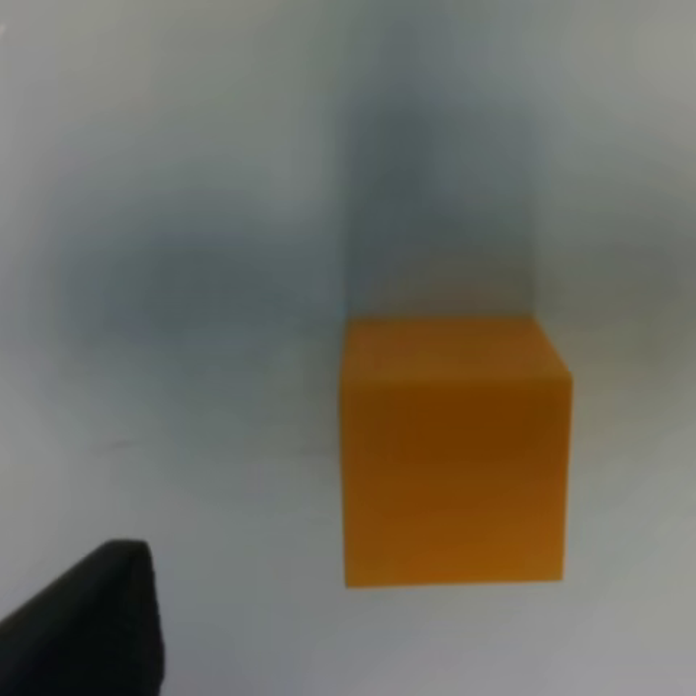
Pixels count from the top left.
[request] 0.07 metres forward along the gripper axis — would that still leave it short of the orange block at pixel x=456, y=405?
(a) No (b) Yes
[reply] a
